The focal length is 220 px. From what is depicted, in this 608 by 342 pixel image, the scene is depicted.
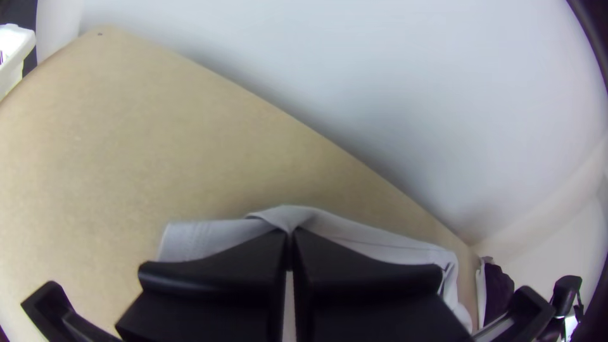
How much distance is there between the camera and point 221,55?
1.275ft

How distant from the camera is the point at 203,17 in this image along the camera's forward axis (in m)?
0.32

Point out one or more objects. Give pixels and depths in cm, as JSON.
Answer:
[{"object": "t-shirt", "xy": [380, 247], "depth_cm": 21.4}]

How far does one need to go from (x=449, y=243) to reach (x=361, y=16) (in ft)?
1.51

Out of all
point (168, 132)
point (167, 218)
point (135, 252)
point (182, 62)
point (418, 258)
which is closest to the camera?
point (135, 252)

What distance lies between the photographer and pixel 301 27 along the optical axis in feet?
1.06

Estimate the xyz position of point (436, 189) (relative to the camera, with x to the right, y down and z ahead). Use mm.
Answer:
(450, 42, 555)

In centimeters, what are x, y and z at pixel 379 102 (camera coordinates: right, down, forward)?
(18.8, -15.0, 40.6)

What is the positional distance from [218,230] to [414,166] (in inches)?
21.34

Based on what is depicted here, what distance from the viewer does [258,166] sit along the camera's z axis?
17.9cm

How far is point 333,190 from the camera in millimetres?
216

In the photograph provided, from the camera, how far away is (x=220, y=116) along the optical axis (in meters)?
0.18

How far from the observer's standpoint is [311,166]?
0.711ft

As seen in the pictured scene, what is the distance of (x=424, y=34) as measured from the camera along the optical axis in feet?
0.89

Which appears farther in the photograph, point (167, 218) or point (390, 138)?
point (390, 138)

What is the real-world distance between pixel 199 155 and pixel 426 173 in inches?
22.88

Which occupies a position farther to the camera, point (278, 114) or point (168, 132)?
point (278, 114)

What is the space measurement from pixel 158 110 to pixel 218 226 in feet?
0.35
